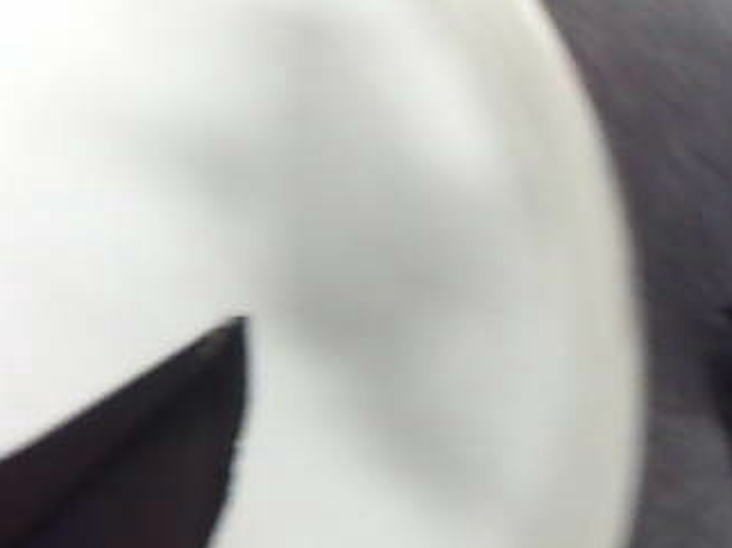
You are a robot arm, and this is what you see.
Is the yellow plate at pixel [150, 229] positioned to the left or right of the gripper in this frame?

left

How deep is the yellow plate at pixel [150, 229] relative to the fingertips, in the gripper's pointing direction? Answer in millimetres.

73 mm

